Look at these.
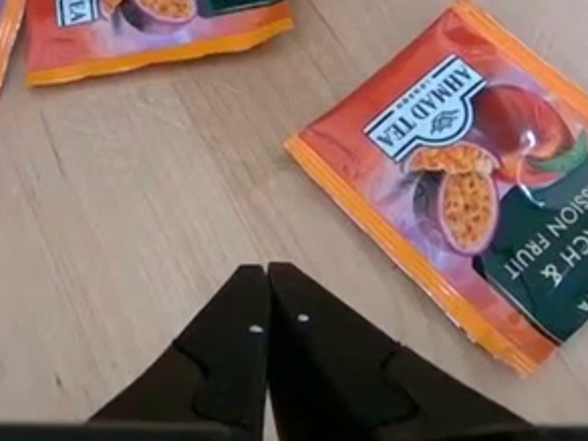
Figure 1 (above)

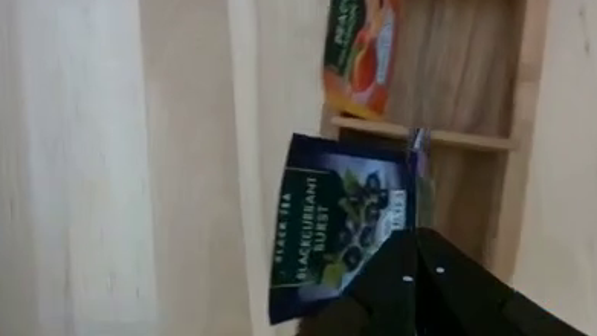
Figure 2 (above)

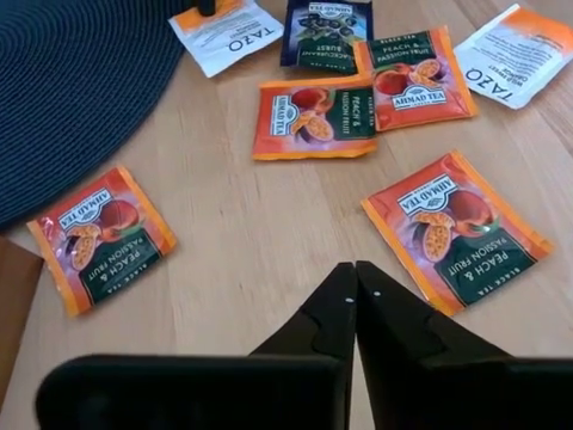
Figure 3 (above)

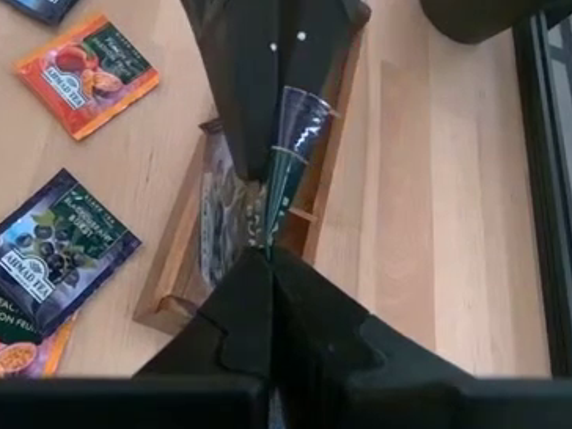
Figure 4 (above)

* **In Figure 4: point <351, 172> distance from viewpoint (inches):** 15.4
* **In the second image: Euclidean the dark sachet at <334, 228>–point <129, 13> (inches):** 6.6
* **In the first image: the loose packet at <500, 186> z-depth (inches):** 6.3
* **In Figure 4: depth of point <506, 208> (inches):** 17.6
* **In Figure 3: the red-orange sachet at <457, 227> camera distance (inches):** 7.6
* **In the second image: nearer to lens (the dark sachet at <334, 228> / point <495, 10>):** dark sachet at <334, 228>
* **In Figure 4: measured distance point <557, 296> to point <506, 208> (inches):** 2.9
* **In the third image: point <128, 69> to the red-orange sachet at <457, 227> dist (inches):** 10.2
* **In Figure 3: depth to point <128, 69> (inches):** 11.7
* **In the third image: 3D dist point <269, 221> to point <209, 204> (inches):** 1.5
